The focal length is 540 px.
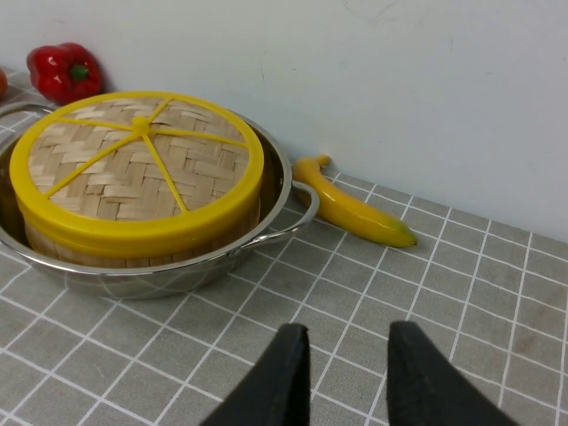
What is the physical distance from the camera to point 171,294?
0.438 m

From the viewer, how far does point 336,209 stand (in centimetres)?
49.5

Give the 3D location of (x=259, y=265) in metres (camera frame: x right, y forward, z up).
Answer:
(-0.021, 0.469, -0.046)

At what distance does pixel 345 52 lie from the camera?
0.502 meters

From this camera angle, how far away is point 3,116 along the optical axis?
0.579 metres

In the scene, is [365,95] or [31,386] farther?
[365,95]

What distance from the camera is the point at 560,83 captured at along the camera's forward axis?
17.03 inches

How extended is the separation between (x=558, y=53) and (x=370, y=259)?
0.755 feet

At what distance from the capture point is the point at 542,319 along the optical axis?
0.447 meters

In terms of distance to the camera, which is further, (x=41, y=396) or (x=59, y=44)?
(x=59, y=44)

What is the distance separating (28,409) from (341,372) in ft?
0.698

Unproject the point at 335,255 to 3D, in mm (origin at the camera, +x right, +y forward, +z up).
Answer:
(47, 485, -39)

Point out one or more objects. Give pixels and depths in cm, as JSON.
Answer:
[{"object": "pot", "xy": [137, 284], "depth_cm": 39.1}]

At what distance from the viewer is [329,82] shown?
0.531 metres

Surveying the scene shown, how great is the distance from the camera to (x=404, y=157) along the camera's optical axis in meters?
0.546

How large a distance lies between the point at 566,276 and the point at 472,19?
250mm

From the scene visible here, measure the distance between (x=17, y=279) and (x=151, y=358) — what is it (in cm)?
13.5
